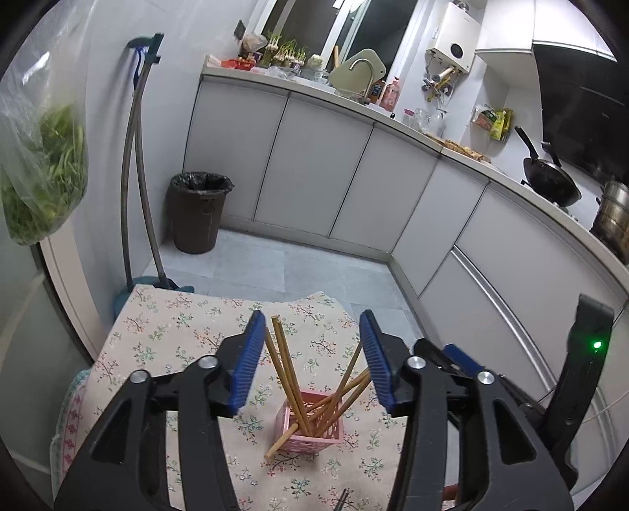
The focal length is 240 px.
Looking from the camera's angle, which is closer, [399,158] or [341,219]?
[399,158]

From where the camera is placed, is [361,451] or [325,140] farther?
[325,140]

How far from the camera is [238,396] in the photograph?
68 millimetres

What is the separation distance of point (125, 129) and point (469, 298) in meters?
1.245

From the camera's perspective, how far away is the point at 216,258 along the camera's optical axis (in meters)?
1.003

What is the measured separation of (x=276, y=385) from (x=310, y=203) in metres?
0.934

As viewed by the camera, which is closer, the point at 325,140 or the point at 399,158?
the point at 325,140

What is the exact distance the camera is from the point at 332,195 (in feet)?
3.807

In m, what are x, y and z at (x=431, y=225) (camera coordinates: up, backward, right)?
(0.157, -1.090, 0.576)

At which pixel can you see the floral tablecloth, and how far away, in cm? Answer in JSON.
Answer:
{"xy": [177, 330], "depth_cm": 38.2}

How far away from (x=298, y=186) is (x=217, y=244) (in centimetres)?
47.0

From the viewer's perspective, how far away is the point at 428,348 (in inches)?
6.42

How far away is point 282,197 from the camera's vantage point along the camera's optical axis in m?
1.134

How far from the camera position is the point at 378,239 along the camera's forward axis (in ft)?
4.430

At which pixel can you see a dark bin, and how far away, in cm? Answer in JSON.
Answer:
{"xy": [199, 210], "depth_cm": 84.9}

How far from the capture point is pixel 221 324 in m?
0.429

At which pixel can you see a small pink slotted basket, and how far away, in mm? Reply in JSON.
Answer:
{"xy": [311, 427], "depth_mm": 282}

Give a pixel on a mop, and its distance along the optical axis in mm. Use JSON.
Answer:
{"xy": [138, 157], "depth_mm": 420}

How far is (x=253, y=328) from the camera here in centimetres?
9.9

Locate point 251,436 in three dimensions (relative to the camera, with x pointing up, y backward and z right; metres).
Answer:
(-0.274, -0.286, -0.098)

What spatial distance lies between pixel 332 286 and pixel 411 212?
0.614 meters
